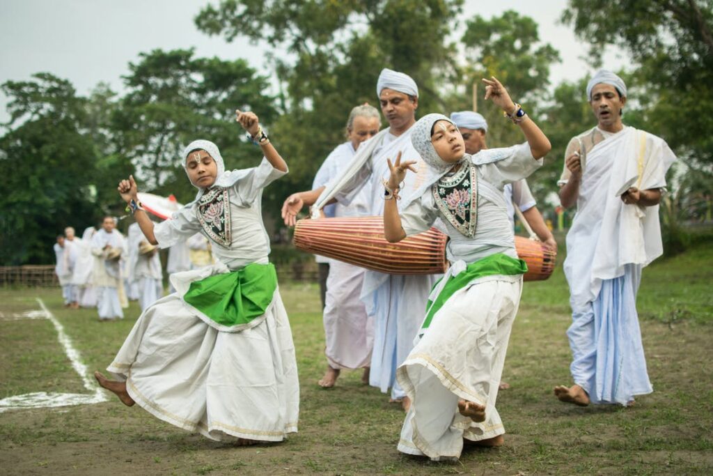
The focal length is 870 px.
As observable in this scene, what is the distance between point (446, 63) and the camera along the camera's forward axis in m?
29.1

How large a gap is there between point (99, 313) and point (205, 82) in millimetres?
25431

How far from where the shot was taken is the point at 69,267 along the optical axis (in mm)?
22594

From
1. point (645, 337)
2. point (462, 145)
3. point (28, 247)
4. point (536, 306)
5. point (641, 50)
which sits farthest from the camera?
point (28, 247)

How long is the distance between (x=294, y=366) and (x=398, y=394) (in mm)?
1237

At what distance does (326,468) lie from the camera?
4.53 meters

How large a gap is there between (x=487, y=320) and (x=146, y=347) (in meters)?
2.24

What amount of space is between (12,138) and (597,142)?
121 ft

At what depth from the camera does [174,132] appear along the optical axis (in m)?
38.4

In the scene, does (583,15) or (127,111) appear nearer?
(583,15)

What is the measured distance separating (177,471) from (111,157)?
3944cm

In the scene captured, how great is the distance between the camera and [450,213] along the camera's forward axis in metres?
4.96

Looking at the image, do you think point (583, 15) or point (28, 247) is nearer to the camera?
point (583, 15)

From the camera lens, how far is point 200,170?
5.69 m

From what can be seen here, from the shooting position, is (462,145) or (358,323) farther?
(358,323)

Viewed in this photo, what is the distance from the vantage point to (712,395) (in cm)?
622

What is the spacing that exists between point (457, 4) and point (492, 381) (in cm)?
2469

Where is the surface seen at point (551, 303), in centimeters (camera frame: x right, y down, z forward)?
(343, 115, 1526)

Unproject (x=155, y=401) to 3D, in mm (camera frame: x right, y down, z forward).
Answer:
(-1256, 1023, 5426)

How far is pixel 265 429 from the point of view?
208 inches

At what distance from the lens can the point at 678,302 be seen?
13.2 metres

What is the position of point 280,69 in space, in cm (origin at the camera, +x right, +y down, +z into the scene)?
(-303, -677, 3484)

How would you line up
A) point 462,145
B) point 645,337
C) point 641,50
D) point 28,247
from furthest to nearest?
point 28,247
point 641,50
point 645,337
point 462,145
